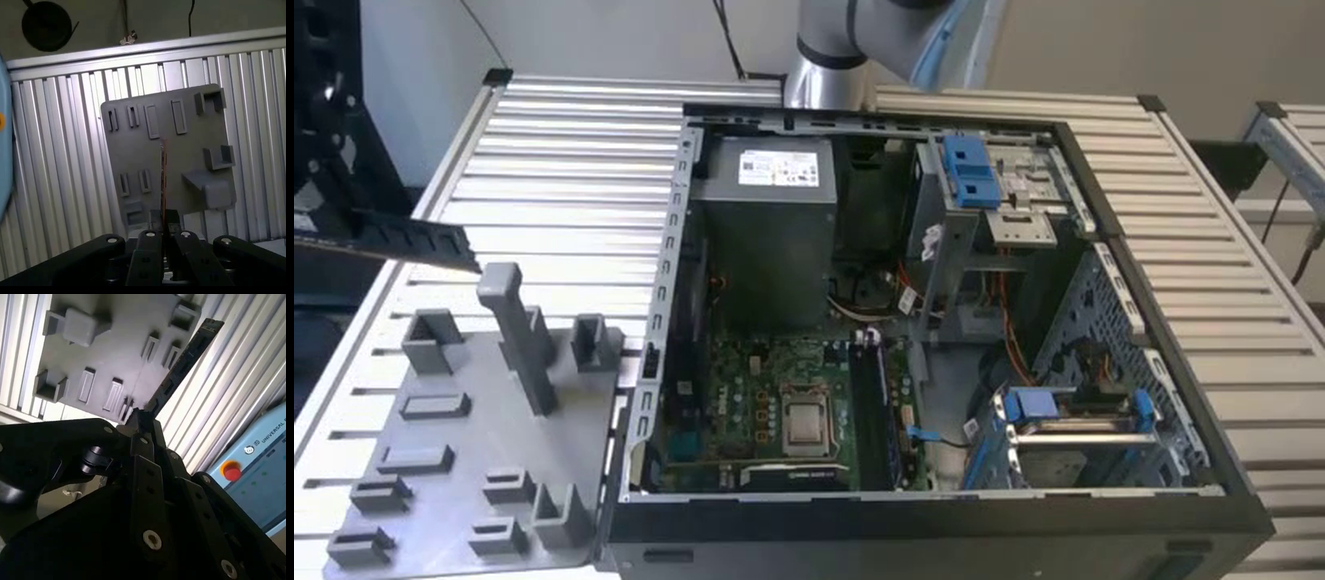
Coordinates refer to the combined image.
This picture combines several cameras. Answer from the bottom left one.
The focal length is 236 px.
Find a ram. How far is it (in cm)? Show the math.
Position in the image: (183, 362)
Endpoints: (151, 412), (215, 320)
Size in the image = sqrt((215 - 151)^2 + (412 - 320)^2) = 112 px
Actual size ≈ 6.9 cm
Depth = focal length * actual size / size in the image = 236 * 6.9 / 112 = 14.5 cm
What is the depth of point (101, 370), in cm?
37.9
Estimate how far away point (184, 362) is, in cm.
14.9
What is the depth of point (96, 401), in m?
0.403
